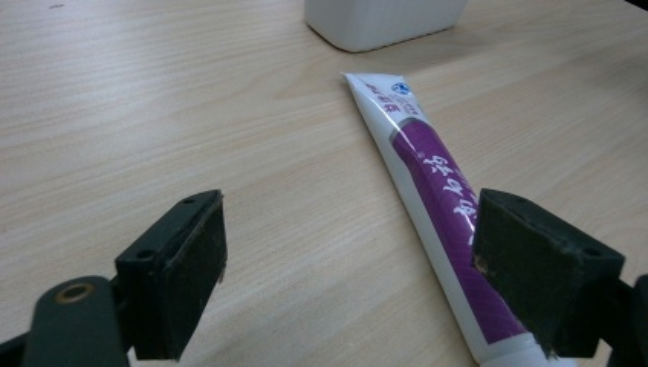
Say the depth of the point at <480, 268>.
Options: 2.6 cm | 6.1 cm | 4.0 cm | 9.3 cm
9.3 cm
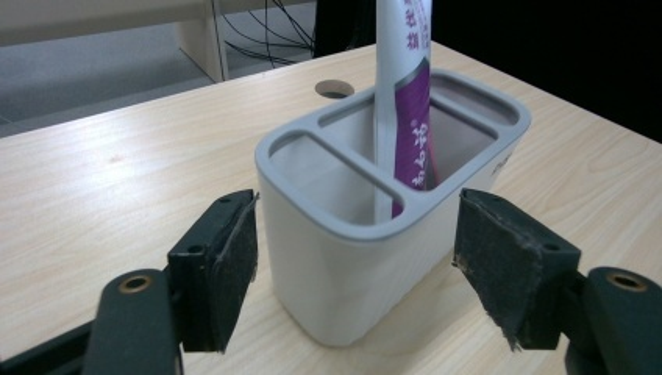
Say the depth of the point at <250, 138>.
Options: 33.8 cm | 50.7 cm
33.8 cm
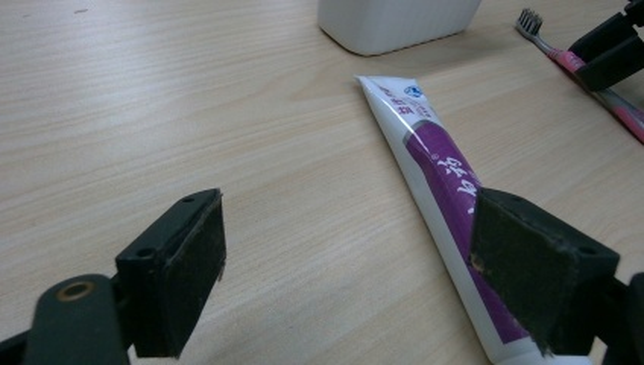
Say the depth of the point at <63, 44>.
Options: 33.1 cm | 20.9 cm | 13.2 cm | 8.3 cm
20.9 cm
